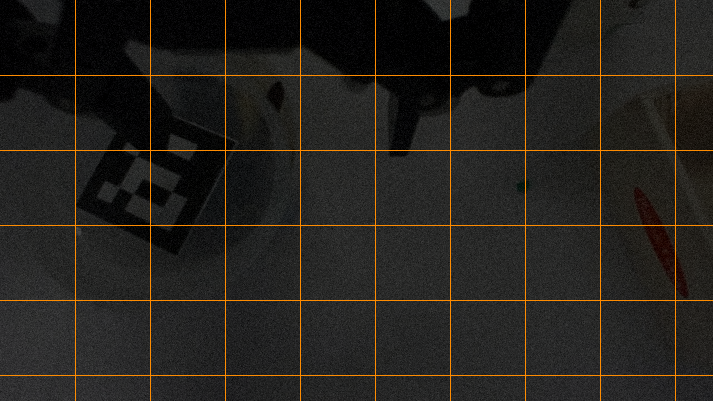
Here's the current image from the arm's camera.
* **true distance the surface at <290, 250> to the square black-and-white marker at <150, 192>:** 10cm
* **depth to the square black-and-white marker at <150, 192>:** 18cm
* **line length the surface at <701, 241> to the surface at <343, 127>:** 19cm
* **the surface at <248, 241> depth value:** 17cm
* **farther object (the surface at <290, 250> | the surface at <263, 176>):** the surface at <290, 250>
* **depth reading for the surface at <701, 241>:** 18cm
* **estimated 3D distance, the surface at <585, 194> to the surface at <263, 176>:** 19cm
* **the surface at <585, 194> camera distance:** 24cm
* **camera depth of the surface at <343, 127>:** 27cm
